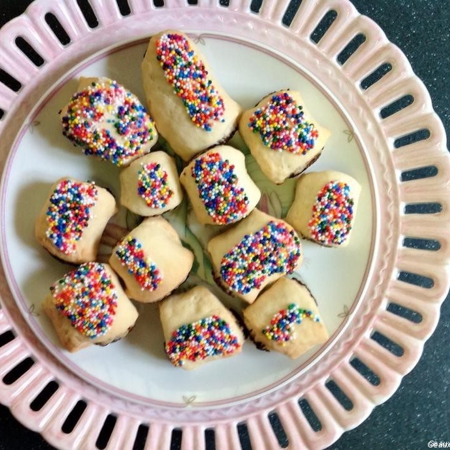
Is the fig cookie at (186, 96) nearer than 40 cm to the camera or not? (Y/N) Y
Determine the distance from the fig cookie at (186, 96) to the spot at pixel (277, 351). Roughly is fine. 11 cm
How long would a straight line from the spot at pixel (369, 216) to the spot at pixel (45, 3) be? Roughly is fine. 16 cm
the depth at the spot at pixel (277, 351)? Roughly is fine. 29 cm
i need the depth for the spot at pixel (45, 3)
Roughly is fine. 28 cm
